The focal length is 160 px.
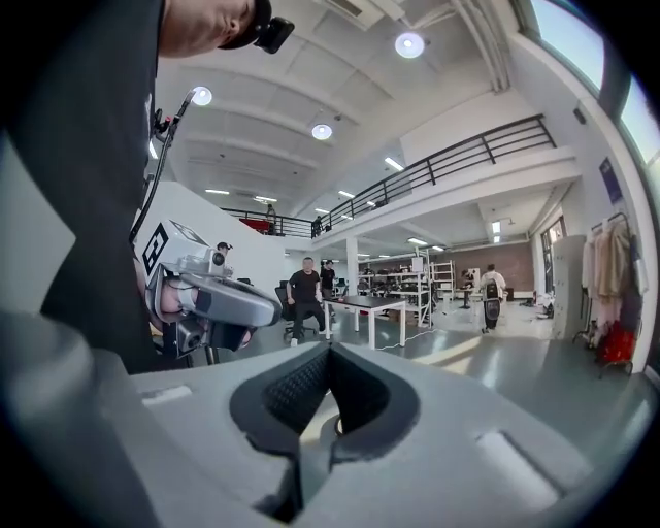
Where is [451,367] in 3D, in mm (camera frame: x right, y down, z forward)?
(1378, 1182, 1341)

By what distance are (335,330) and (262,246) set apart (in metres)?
2.883

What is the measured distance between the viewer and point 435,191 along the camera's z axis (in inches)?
97.72

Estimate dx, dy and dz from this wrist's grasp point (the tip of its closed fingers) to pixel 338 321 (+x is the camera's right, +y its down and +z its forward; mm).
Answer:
(191, 1358, 3685)

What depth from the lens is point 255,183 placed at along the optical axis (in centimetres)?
646.9

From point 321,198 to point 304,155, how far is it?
7.848 ft

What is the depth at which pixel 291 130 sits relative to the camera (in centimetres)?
433.0

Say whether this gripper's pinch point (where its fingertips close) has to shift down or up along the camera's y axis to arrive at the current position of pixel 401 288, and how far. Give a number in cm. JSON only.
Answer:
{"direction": "down", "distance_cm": 49.0}

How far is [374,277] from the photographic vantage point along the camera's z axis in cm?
425.9

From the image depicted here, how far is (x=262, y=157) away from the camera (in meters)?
5.168

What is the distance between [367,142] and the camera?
4039 millimetres

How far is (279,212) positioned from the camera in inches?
347.01

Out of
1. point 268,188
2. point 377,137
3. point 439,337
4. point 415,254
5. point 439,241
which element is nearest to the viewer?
point 439,337

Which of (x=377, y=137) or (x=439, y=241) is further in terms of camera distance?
(x=439, y=241)

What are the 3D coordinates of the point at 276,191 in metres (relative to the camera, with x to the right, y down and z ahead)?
(-2.769, -3.754, 7.267)

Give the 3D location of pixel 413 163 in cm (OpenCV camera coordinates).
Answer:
(199.1, -248.6, 316.7)

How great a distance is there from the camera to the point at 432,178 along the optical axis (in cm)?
270.2

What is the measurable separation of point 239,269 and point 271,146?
4805 mm

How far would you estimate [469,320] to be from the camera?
132.37 inches

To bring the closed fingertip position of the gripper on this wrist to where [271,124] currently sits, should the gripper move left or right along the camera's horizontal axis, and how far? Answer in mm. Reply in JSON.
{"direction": "left", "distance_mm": 1983}

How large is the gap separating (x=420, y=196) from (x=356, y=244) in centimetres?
228.2

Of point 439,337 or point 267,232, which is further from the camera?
point 267,232

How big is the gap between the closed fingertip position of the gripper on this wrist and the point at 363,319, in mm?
4119

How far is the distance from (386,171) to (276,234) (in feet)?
16.698

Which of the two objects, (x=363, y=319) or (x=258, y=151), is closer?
(x=363, y=319)

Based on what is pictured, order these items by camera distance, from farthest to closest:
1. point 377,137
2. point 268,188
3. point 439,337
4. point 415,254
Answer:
1. point 268,188
2. point 377,137
3. point 415,254
4. point 439,337

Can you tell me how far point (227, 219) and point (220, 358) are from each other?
126.96 inches
